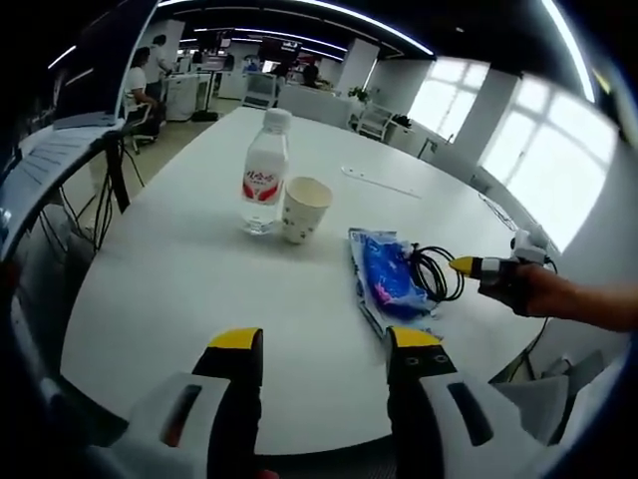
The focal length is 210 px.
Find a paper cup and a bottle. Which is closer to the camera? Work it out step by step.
Paper cup: pixel (309, 197), depth ≈ 29.0 cm
Bottle: pixel (266, 157), depth ≈ 22.2 cm
Depths: 22.2 < 29.0
Closer to the camera: bottle
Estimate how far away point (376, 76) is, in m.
4.872
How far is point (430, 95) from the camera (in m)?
3.190
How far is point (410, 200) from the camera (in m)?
0.598
